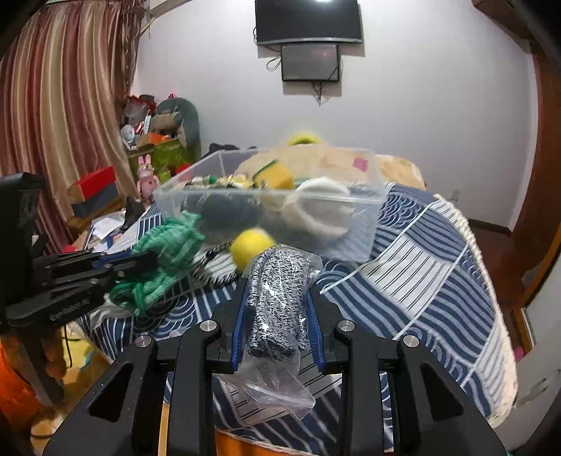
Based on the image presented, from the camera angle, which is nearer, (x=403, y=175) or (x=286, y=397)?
(x=286, y=397)

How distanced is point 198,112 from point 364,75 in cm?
135.2

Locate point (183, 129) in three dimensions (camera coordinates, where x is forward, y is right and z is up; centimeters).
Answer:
(151.5, -74.0, 84.0)

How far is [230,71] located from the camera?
1321mm

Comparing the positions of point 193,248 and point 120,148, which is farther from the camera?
point 120,148

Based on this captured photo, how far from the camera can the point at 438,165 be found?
125.2cm

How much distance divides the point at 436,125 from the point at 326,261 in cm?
165.5

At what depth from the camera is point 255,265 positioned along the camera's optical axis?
0.110 metres

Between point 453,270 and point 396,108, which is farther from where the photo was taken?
point 396,108

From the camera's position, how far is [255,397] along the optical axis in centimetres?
8.5

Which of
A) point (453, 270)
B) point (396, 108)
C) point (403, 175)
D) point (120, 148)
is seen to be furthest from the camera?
point (120, 148)

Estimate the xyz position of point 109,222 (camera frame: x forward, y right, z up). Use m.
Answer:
(0.736, -0.708, 0.043)

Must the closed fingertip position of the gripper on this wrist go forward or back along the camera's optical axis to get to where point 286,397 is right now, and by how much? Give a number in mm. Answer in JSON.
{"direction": "back", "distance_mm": 48}

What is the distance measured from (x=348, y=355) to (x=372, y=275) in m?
0.138

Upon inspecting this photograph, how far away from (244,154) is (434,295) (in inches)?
13.16

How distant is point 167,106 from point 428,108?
2087 millimetres

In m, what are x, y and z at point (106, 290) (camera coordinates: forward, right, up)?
(0.117, -0.121, -0.041)

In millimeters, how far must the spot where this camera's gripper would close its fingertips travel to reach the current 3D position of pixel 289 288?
33

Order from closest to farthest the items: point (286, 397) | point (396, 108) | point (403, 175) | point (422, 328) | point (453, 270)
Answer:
1. point (286, 397)
2. point (422, 328)
3. point (453, 270)
4. point (403, 175)
5. point (396, 108)

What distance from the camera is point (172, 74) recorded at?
1.406 metres

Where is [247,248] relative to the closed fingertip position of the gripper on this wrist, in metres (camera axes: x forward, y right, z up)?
(0.049, -0.023, 0.024)

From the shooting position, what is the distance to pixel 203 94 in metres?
1.473

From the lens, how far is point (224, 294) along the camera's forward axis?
0.194m

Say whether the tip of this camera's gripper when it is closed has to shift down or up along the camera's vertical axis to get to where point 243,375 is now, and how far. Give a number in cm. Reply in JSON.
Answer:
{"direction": "down", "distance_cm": 3.4}

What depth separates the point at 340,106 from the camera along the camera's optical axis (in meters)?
1.287

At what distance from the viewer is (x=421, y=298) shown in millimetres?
150
